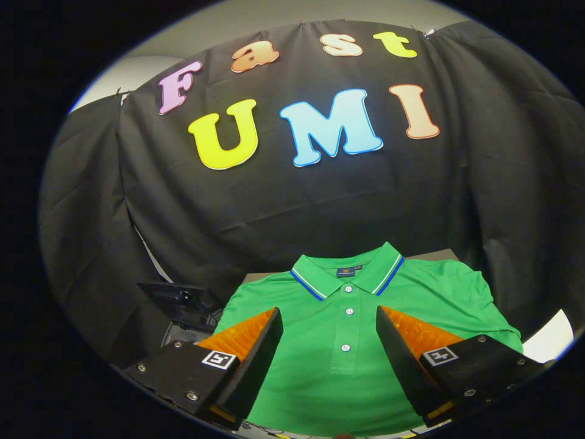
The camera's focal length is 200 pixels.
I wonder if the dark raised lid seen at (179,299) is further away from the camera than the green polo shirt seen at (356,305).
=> yep
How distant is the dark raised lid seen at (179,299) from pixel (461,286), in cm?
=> 56.0 cm
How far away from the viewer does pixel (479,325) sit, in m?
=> 0.113 m
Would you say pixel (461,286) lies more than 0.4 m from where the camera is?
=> nope
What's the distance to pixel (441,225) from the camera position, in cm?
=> 71.0 cm
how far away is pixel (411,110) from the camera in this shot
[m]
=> 0.563 m
